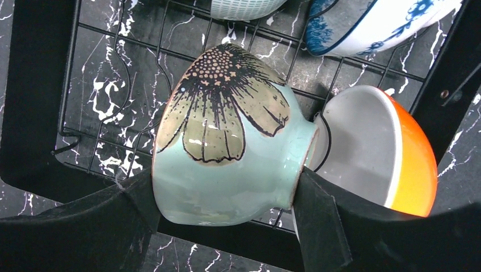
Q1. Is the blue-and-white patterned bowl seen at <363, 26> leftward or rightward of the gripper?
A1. Right

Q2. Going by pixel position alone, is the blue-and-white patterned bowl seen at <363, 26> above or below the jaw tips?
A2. Above

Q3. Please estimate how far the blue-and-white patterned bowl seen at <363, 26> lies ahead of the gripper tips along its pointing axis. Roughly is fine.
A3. 29 mm

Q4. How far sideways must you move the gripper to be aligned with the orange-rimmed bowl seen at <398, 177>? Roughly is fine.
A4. Right by 78 mm

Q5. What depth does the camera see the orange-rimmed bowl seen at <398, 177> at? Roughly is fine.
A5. 110 mm

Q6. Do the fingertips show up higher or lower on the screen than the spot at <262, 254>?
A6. Higher

